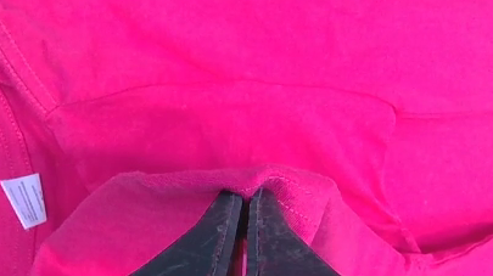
**Question:** Nearer to camera: the small white label, or the cloth?
**Answer:** The small white label.

**Question:** Do you know how wide the small white label is?
**Answer:** 17 millimeters.

**Question:** Measure the small white label for me, longest side.
**Answer:** 26 millimeters.

**Question:** From the cloth located at column 441, row 130, how far is the small white label located at column 22, row 191?
**Answer:** 265 millimeters.

